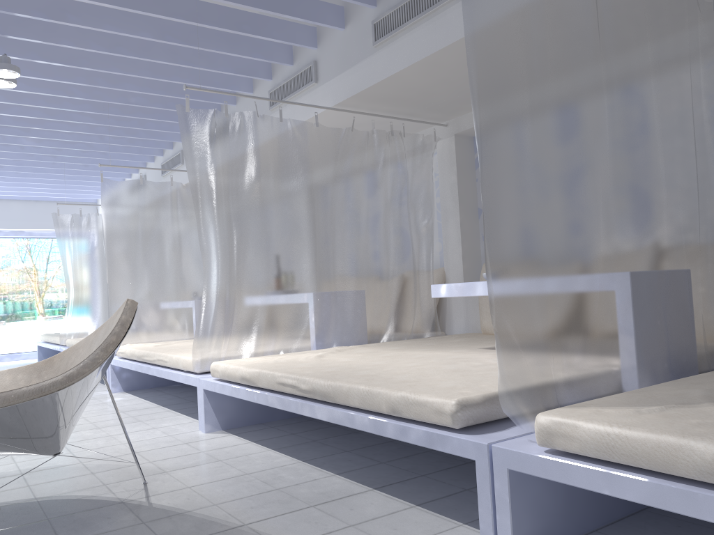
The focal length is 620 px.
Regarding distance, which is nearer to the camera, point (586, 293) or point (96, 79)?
point (586, 293)

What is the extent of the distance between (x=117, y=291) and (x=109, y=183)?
95cm

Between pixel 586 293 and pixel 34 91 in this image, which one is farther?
pixel 34 91

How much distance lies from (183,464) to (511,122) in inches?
80.7

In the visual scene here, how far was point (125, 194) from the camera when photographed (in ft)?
17.9

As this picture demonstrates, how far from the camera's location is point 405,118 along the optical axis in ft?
15.0

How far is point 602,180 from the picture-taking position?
206cm

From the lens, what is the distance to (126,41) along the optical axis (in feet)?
14.0

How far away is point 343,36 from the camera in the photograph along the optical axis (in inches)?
159

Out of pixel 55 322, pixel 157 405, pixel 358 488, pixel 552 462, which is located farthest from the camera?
pixel 55 322

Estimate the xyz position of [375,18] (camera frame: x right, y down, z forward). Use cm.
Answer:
(11, -152, 376)

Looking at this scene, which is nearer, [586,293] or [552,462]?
[552,462]

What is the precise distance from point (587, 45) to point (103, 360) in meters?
1.98

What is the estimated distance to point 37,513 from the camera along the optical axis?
7.29ft

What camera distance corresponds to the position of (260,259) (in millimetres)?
3737

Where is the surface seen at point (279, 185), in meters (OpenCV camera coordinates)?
(-0.49, -0.51, 3.88)

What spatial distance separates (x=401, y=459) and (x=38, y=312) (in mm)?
10292

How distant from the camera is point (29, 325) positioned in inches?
433

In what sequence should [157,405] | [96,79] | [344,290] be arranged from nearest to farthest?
1. [344,290]
2. [157,405]
3. [96,79]

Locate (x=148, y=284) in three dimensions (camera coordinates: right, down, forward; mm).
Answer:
(-1865, 153, 5524)

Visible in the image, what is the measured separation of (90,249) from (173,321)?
7.78 feet

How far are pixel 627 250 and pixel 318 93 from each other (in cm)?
275

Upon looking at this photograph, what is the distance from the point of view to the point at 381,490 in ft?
7.46
